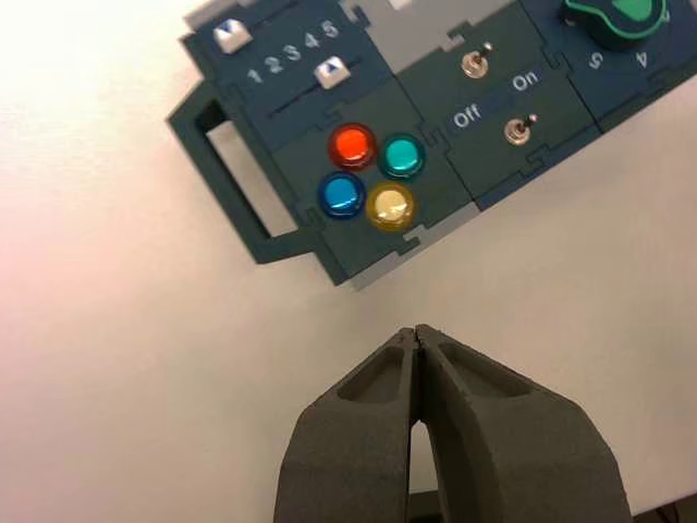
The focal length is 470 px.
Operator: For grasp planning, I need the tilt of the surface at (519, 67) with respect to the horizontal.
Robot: 1°.
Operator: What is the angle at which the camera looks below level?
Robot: 86°.
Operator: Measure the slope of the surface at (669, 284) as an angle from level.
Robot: 0°.
